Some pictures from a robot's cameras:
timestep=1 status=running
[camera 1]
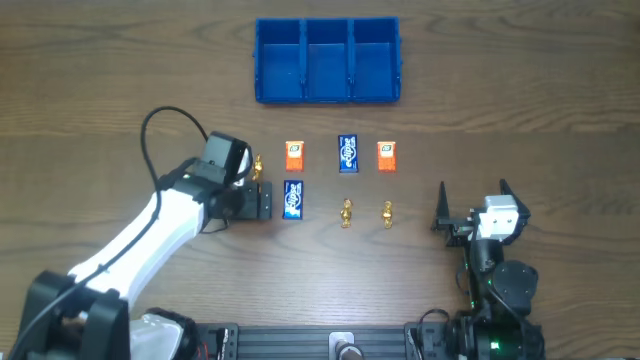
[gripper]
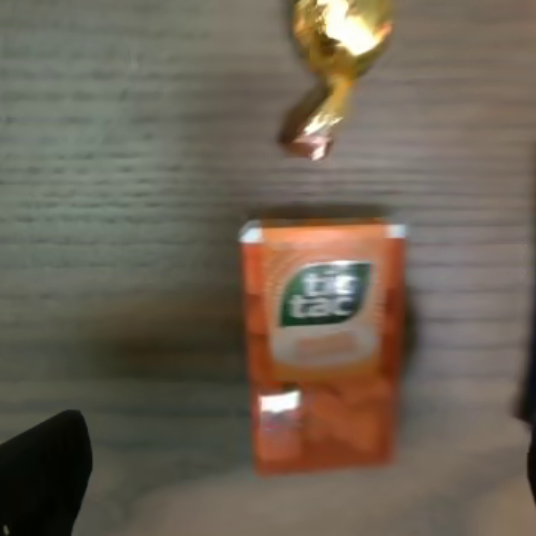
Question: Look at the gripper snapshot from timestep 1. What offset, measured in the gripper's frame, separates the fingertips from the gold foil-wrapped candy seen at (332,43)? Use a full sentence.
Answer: Getting the fingertips onto the gold foil-wrapped candy seen at (332,43) requires moving 0.4 centimetres to the right, 7.2 centimetres up and 4.1 centimetres forward.

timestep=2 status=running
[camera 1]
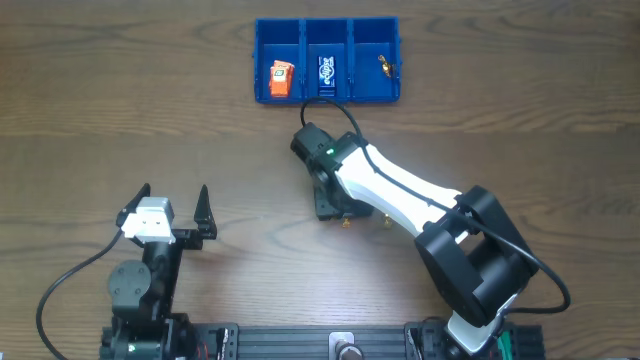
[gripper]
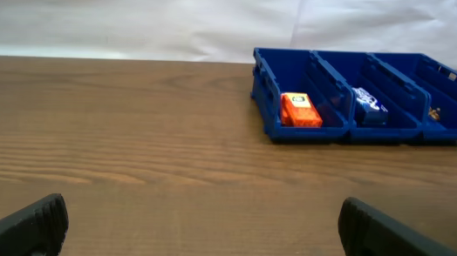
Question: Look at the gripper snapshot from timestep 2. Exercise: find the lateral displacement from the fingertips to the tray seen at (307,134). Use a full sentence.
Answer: The lateral move that lines the hand up with the tray seen at (307,134) is 12.7 centimetres to the right.

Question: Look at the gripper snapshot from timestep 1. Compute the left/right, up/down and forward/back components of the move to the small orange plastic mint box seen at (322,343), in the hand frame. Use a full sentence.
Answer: To bring the fingertips to the small orange plastic mint box seen at (322,343), the gripper must move 0.4 centimetres to the right, 1.3 centimetres up and 1.8 centimetres forward.

